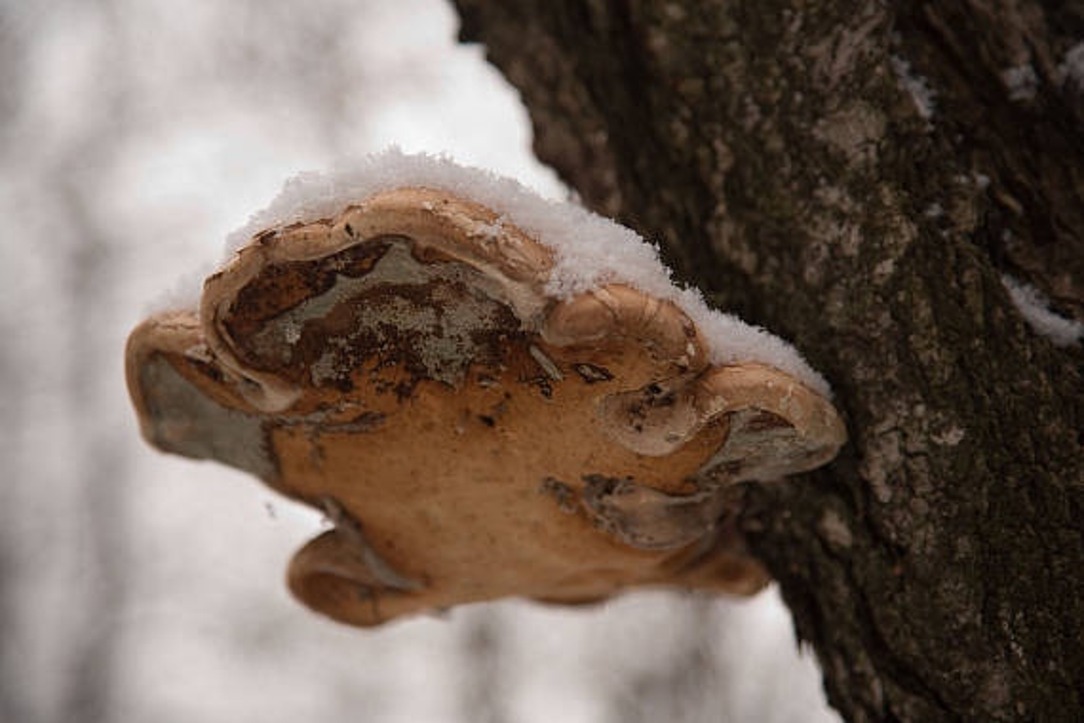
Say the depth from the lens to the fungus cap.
I'd estimate 9.4 inches.

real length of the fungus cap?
It's 5.7 inches long.

